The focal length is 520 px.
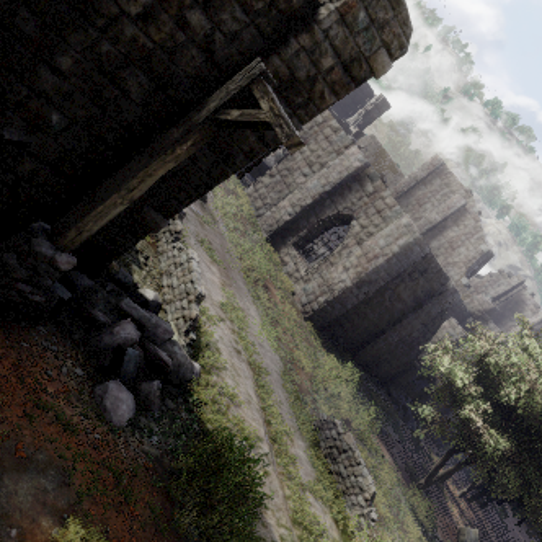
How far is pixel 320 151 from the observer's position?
1006 inches

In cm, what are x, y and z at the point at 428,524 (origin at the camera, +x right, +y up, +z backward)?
(581, -936, -1782)

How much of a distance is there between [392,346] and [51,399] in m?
20.7

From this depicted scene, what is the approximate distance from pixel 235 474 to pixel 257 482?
41 centimetres

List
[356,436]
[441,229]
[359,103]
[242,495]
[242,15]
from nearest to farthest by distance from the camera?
[242,15] → [242,495] → [356,436] → [441,229] → [359,103]

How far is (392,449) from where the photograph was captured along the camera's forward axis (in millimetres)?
20477

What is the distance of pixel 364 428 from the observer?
17.8m

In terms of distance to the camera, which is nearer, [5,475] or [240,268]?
[5,475]

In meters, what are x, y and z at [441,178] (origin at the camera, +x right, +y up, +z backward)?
(15.38, 8.12, -45.04)

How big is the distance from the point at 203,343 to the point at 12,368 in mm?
5211

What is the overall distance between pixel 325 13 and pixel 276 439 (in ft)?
28.0

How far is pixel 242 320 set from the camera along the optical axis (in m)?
15.1

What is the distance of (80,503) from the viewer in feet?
21.5

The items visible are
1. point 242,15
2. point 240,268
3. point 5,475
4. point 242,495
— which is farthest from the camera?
point 240,268

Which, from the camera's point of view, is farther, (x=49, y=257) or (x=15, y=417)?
(x=49, y=257)

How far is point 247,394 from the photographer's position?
40.1ft

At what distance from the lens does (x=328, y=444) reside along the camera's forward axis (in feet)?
45.6

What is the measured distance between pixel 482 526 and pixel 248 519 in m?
28.3

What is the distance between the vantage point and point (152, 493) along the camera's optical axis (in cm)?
769

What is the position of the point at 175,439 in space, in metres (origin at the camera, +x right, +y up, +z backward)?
(-1.51, -2.87, -9.05)

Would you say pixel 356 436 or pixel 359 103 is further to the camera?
pixel 359 103

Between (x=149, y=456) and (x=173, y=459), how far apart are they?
38 centimetres

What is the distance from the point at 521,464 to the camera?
15.2 metres
